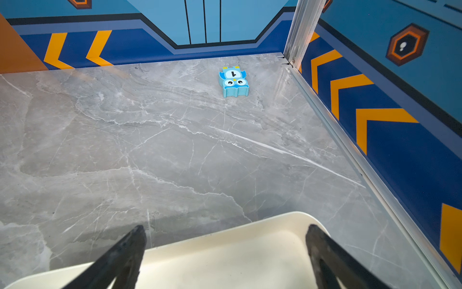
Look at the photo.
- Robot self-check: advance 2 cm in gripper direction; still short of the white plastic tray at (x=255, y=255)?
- yes
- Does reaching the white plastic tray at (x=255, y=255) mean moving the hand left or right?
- right
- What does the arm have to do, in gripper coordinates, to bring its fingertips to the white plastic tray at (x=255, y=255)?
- right: 3.0 cm, then down: 8.5 cm, then forward: 3.8 cm
